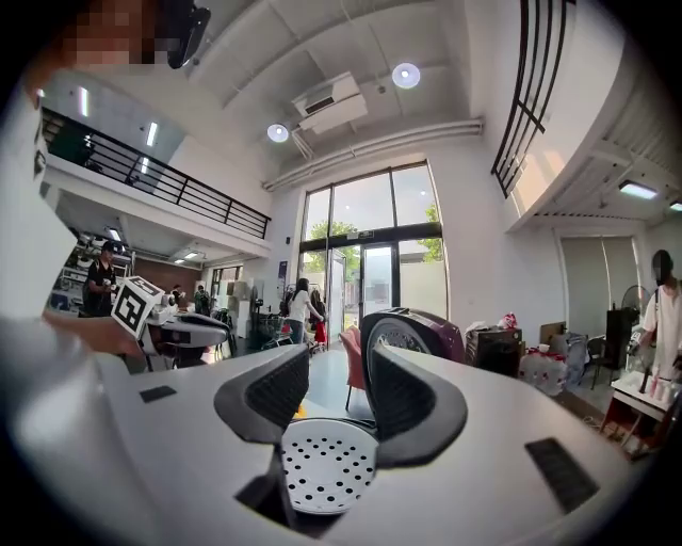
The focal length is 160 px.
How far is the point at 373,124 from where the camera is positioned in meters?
3.63

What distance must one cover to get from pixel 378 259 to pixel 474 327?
220.0cm

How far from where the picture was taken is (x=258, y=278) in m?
4.57

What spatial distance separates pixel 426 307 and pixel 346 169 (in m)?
3.84

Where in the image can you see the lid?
[416, 334]

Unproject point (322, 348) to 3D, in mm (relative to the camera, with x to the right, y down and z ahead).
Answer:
(-419, 1804, 3404)

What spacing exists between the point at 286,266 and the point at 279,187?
108.35 inches

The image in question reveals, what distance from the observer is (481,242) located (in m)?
2.31

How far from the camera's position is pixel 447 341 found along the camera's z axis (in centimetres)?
16.5

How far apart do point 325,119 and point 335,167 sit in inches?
50.71

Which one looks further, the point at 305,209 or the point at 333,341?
the point at 305,209

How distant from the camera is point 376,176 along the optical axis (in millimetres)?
3853

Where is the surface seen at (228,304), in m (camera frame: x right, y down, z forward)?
(-3.405, 1.107, 4.270)

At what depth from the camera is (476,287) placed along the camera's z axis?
2.25 metres

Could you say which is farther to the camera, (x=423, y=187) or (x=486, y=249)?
(x=423, y=187)

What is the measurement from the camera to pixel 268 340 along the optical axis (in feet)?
10.59

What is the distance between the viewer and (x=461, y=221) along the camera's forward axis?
2.52m

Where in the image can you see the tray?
(320,464)

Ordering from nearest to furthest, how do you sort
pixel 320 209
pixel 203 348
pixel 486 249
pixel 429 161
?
pixel 203 348 → pixel 486 249 → pixel 429 161 → pixel 320 209
